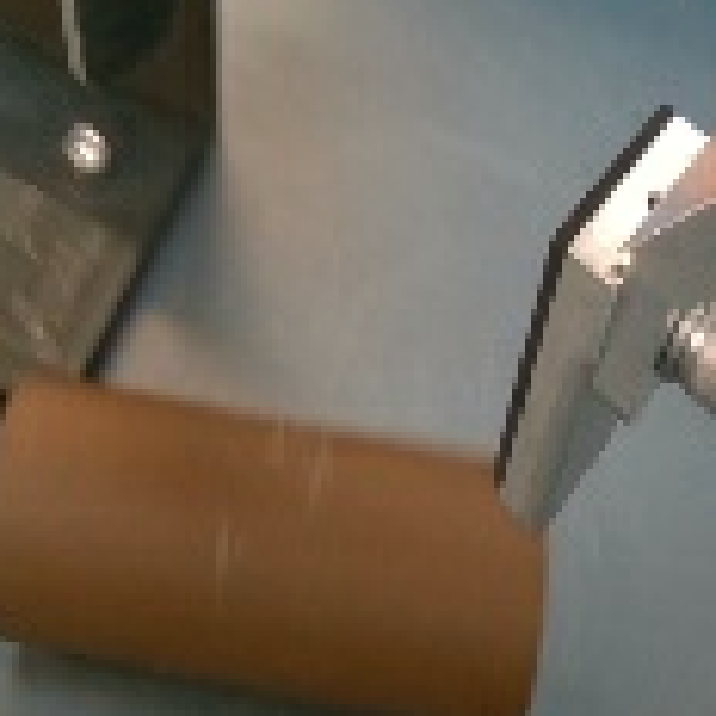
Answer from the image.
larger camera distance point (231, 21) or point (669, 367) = point (231, 21)
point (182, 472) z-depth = 171 millimetres
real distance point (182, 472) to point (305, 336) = 71 millimetres
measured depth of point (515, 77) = 285 millimetres
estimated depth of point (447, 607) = 168 millimetres
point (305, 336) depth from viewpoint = 237 millimetres
